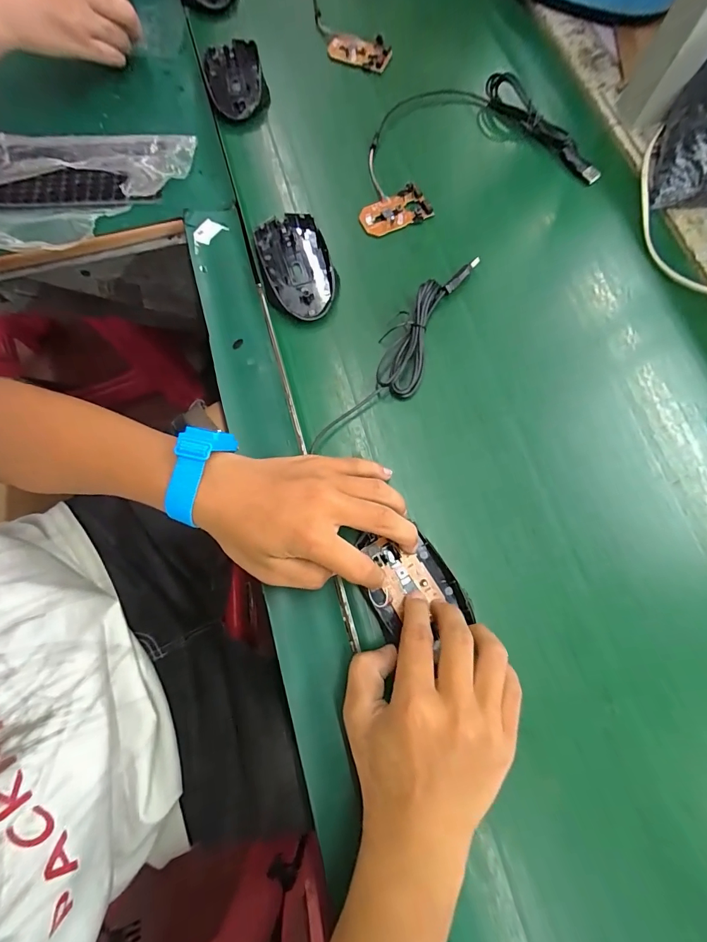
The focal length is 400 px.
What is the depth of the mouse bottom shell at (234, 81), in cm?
43.9
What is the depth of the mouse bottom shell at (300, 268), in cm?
37.1
